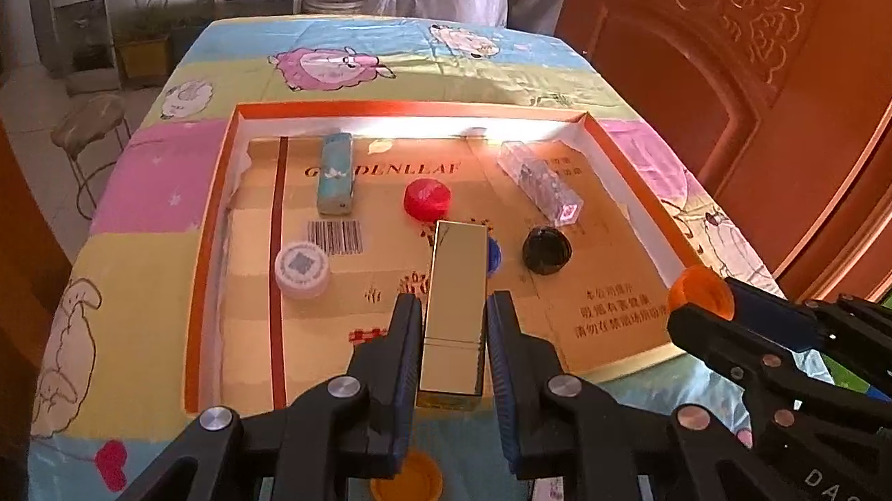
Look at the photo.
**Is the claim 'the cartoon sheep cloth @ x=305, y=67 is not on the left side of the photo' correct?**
no

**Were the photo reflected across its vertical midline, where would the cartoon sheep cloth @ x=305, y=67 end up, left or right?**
right

